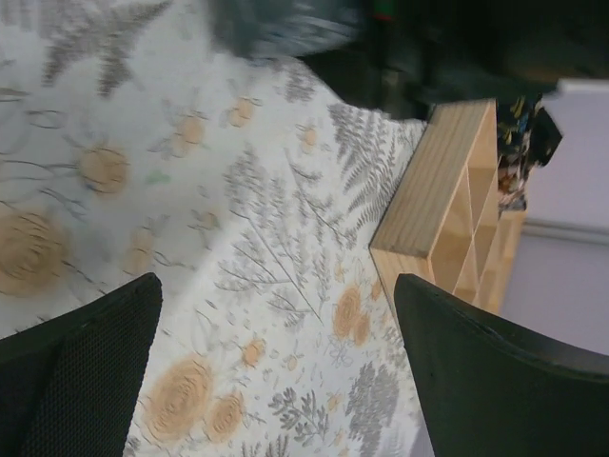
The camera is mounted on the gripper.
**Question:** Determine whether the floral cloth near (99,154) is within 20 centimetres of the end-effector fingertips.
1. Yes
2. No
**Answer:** 1.

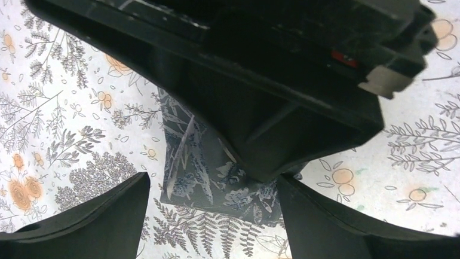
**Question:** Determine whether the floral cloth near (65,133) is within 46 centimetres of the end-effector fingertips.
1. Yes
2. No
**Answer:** 1.

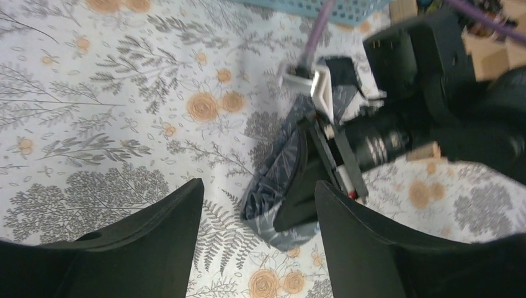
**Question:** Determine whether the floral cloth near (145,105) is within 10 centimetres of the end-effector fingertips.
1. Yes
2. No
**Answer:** 2.

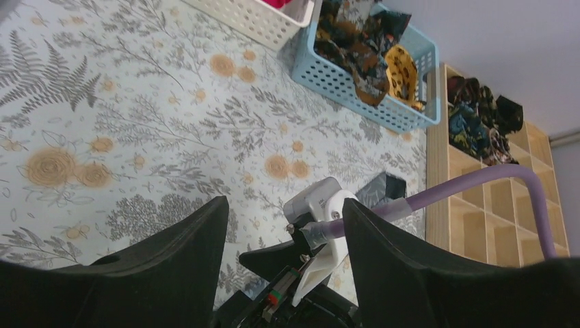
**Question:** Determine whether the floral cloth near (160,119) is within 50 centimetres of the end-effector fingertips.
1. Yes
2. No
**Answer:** 1.

